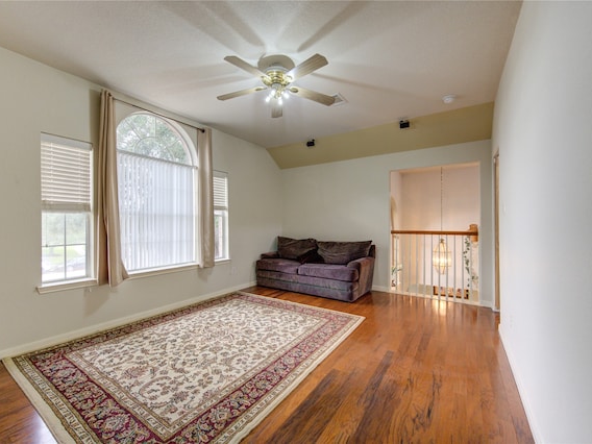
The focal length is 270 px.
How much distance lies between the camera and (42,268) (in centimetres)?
256

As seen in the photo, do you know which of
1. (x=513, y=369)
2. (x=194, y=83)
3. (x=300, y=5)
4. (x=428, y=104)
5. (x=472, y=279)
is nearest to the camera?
(x=300, y=5)

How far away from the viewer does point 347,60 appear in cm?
258

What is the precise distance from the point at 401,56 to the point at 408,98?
0.96 meters

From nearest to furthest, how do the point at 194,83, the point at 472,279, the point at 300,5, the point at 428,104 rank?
the point at 300,5 < the point at 194,83 < the point at 428,104 < the point at 472,279

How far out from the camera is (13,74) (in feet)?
7.75

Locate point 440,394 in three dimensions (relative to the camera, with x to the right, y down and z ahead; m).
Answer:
(1.01, 1.22, 1.98)

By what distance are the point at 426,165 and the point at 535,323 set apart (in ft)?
11.0

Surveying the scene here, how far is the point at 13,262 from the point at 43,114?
145 cm

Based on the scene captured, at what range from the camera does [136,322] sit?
319 centimetres

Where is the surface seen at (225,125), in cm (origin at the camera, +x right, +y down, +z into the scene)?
(-114, -154, 427)

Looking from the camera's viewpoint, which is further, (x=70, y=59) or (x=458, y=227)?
(x=458, y=227)

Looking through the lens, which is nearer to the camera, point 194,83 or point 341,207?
point 194,83

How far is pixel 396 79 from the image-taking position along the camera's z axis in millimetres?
2945

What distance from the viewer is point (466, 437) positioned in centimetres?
159

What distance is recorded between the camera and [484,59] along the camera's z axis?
2.61 meters

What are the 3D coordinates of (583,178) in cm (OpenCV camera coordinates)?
(106, -16, 107)

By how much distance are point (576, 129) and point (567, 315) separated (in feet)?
2.51

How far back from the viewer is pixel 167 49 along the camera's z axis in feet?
7.70

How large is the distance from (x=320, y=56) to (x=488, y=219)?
3.56 meters

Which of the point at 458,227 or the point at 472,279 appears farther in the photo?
the point at 458,227

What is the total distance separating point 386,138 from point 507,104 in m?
2.03

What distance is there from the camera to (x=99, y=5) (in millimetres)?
1858
